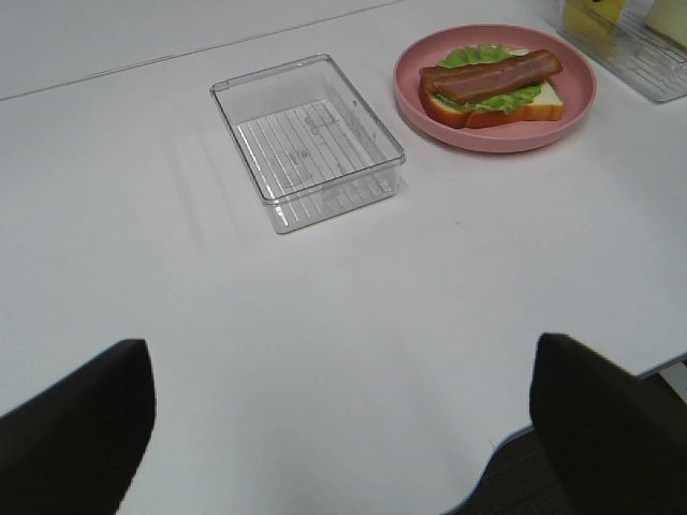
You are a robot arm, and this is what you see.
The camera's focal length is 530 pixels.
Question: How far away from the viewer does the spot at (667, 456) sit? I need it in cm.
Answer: 7.6 centimetres

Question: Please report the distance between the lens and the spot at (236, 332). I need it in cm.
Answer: 41.1 centimetres

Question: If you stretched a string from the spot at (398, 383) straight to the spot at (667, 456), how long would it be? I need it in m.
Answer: 0.310 metres

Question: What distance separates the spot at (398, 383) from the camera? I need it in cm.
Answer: 37.7 centimetres

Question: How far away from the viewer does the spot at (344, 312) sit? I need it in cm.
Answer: 41.8 centimetres

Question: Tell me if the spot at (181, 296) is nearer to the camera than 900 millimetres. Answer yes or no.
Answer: yes

